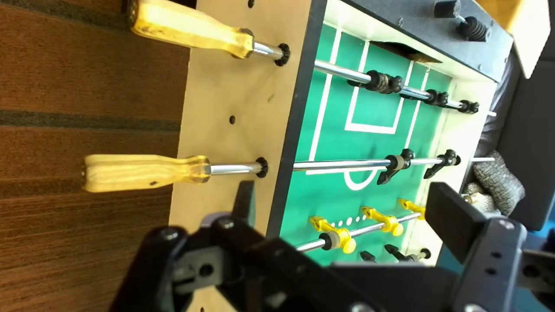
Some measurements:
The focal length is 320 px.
Question: I need the length of the handle at (116, 172). Tell me briefly.
Answer: The maximum extent of the handle at (116, 172) is roughly 12.3 centimeters.

Question: For my lab report, what is the width of the handle at (116, 172)? Tell me briefly.
Answer: The breadth of the handle at (116, 172) is about 3.3 centimeters.

